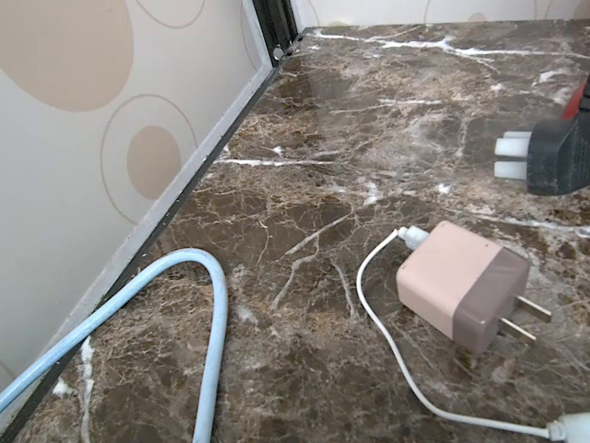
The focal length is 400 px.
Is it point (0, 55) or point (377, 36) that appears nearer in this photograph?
point (0, 55)

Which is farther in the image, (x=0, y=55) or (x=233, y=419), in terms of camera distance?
(x=0, y=55)

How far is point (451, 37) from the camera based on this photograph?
34.5cm

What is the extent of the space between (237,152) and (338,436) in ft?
0.69

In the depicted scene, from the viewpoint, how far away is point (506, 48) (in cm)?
31.3

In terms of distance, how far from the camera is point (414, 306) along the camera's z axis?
179 millimetres

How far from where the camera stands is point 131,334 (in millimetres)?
230

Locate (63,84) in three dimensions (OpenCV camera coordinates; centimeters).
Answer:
(-15.2, -8.4, 29.2)

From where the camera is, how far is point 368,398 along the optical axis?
6.69 inches

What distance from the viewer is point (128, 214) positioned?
345mm

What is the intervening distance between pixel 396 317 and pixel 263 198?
0.12 m

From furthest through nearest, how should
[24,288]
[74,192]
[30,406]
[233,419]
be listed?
[74,192]
[24,288]
[30,406]
[233,419]

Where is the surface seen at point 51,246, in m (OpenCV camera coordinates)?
(-0.163, 0.017, 0.294)

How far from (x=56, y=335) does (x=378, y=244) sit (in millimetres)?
235

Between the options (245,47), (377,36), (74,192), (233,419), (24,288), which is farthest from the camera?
(245,47)

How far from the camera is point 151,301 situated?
24.1cm

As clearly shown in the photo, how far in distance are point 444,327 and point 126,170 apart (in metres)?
0.27

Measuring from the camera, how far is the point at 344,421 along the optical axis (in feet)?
0.55

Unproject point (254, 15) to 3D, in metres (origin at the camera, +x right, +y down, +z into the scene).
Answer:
(-0.041, -0.209, 0.458)

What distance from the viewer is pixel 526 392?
15.2cm

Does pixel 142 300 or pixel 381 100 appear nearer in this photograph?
pixel 142 300

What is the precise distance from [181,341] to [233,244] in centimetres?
6.2

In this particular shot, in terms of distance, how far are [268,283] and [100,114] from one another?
18.9 centimetres
